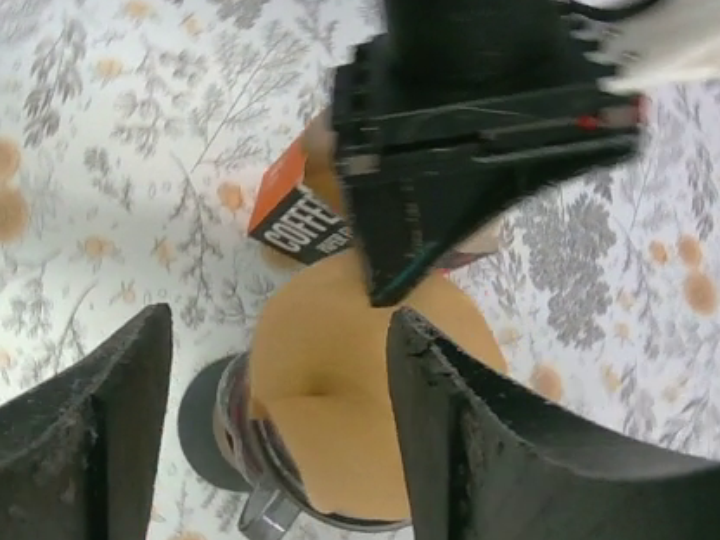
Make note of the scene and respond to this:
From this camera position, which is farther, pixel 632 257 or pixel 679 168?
pixel 679 168

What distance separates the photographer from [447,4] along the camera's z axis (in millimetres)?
197

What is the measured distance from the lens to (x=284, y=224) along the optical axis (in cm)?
44.6

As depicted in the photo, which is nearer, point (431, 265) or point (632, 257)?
point (431, 265)

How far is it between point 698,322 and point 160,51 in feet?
1.740

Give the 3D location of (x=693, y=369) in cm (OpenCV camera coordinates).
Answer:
(29.4, 8.8, 63.7)

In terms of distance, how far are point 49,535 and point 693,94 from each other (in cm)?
78.6

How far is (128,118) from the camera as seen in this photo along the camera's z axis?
0.479 meters

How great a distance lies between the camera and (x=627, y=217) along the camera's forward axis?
65.1 cm

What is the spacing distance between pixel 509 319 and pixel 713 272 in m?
0.241

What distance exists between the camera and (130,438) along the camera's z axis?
4.28 inches

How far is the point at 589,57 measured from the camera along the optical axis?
21.6 centimetres

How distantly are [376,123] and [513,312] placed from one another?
39.1 centimetres

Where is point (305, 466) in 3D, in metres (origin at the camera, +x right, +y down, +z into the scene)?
(-0.020, 0.069, 0.242)

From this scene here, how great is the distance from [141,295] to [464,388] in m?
0.391

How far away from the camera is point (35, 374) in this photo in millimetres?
416

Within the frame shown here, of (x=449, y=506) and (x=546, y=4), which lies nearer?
(x=449, y=506)

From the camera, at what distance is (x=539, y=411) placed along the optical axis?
0.092 metres

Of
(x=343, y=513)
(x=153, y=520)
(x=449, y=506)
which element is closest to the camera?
(x=449, y=506)

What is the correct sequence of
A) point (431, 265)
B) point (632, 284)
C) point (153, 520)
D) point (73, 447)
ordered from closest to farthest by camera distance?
point (73, 447) → point (431, 265) → point (153, 520) → point (632, 284)

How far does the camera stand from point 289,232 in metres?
0.456

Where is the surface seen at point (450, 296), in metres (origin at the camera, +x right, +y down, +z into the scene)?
(0.037, 0.011, 0.288)
